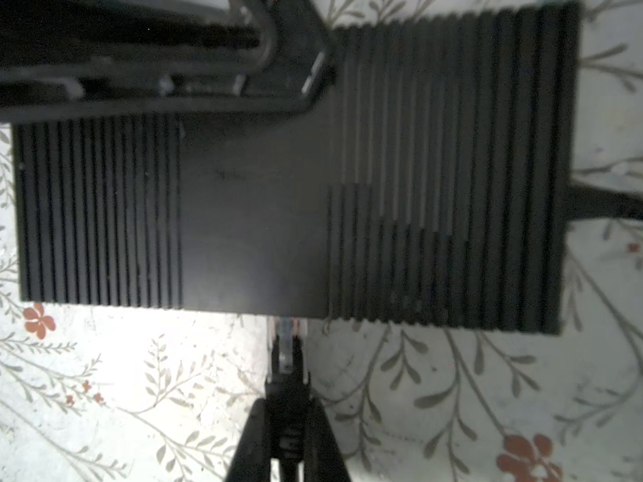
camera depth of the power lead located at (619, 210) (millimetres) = 94
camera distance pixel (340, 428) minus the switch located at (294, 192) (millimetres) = 29
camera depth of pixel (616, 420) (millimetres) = 99
